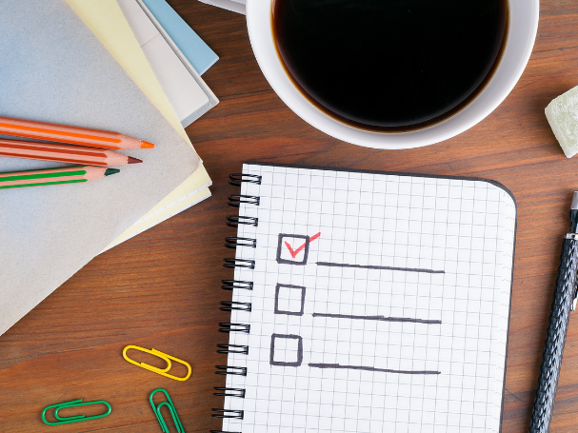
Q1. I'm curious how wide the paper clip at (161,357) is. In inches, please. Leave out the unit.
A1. 0.3

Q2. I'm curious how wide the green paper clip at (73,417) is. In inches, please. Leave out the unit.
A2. 0.3

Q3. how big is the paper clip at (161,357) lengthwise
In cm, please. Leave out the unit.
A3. 2.9

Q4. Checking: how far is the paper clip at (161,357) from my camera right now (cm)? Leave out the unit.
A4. 29.4

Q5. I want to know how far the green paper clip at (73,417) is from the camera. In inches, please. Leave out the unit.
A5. 11.6

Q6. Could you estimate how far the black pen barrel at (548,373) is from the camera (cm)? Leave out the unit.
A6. 28.3

